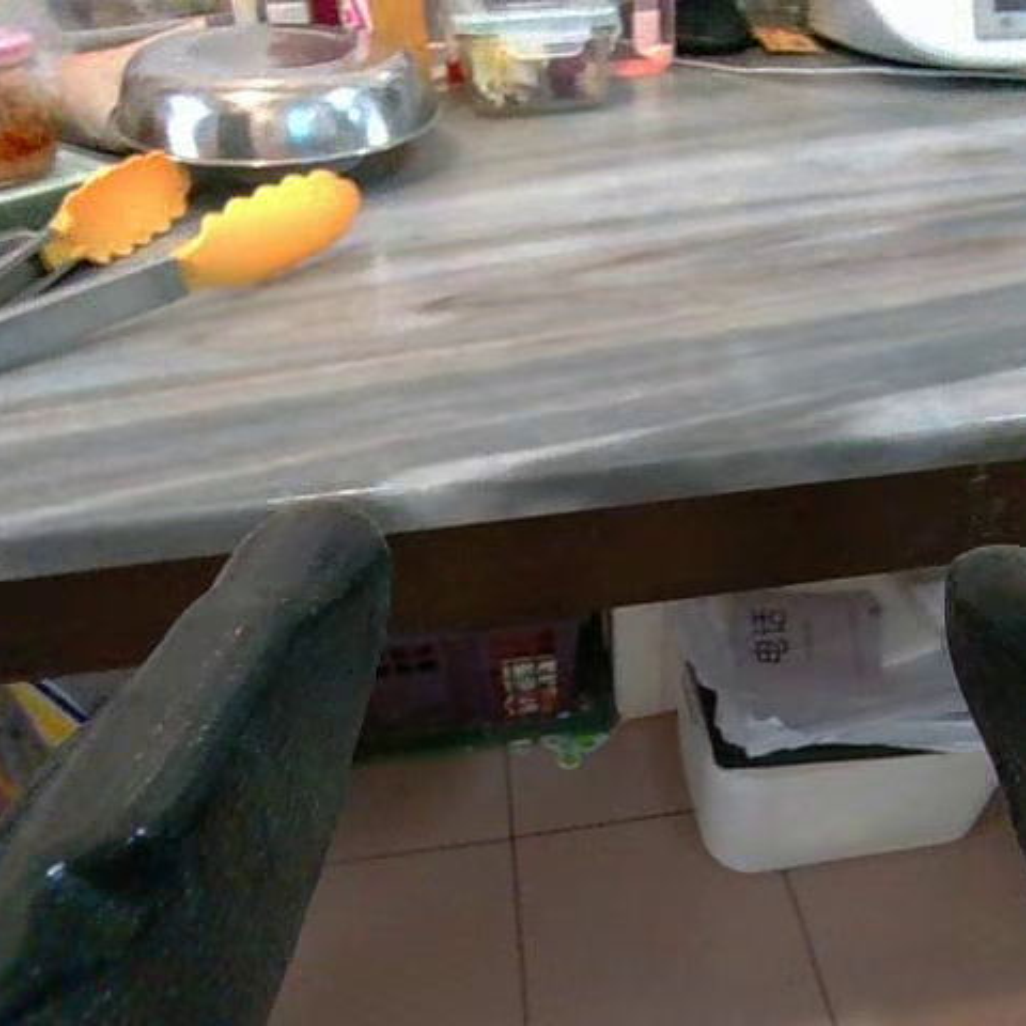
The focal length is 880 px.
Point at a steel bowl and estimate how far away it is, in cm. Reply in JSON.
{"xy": [240, 97], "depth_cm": 42.2}
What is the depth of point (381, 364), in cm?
29.9
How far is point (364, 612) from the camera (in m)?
0.09
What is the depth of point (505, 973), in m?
0.85
